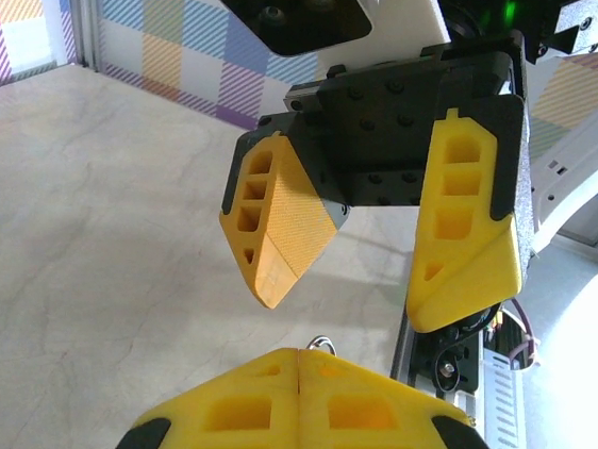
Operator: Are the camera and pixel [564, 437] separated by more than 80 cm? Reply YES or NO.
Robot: NO
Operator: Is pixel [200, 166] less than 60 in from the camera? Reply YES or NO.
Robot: YES
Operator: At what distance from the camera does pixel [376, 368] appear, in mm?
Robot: Around 427 mm
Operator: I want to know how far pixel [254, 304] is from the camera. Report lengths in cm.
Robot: Around 45.5 cm
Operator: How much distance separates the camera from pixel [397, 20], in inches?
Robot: Around 5.8 in
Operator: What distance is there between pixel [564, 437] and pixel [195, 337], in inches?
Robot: Around 14.9 in
